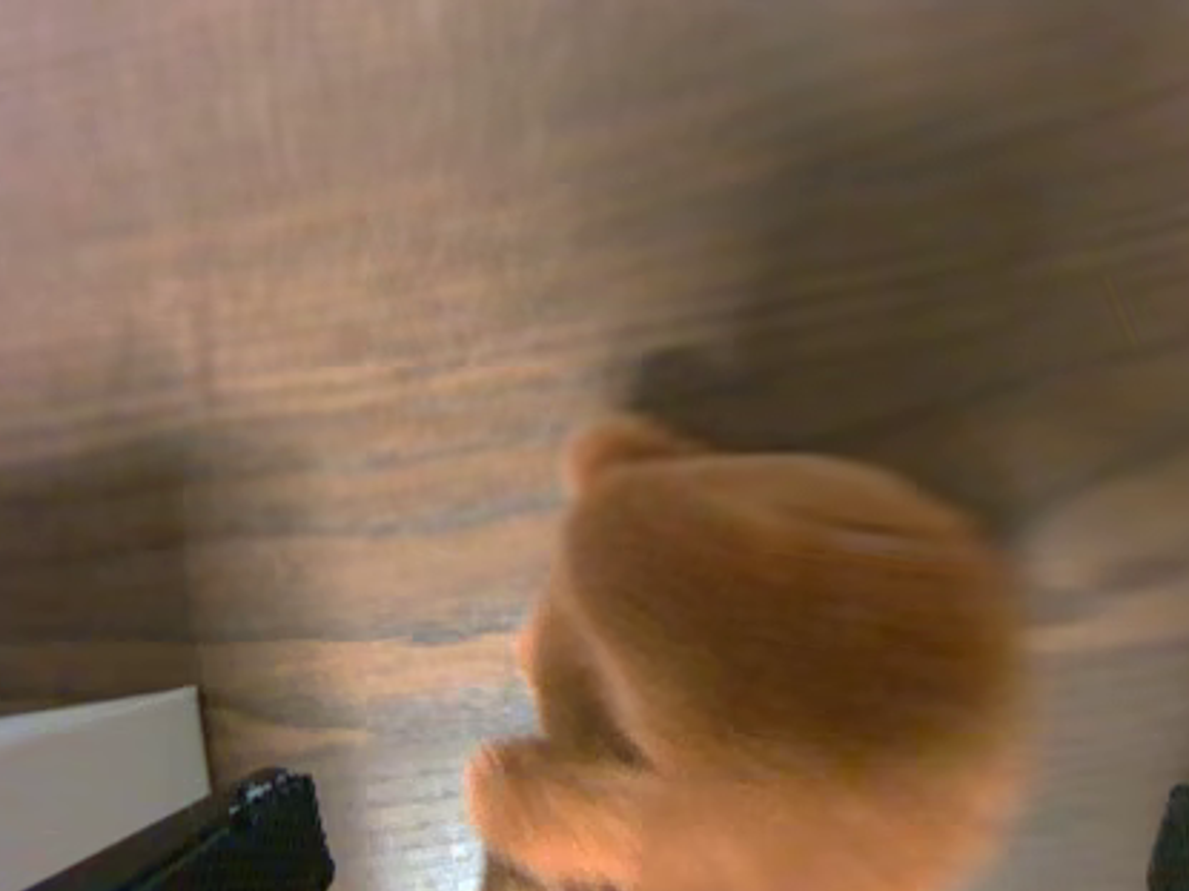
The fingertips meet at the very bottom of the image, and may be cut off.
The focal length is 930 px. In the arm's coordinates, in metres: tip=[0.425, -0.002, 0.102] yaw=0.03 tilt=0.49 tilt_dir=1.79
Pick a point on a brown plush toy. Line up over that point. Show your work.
Brown plush toy: at (754, 800)
Going straight down, the gripper lands at: (749, 778)
Offset right in the image ≈ 0.000 m
Offset up in the image ≈ -0.003 m
Image right, in the arm's axes = (cos(yaw), sin(yaw)) = (cos(0.03), sin(0.03)) = (1.000, 0.030)
Image up, in the arm's axes = (-sin(yaw), cos(yaw)) = (-0.030, 1.000)
Move = offset right × image right + offset up × image up = 0.000 × (1.000, 0.030) + (-0.003) × (-0.030, 1.000) = (0.000, -0.003) m
New position = tip + move = (0.425, -0.002) + (0.000, -0.003) = (0.425, -0.005) m
Length of the move = √(0.000² + (-0.003)²) = 0.003 m
Lined up to begin with (within 0.02 m)? 0.003 < 0.02, so yes
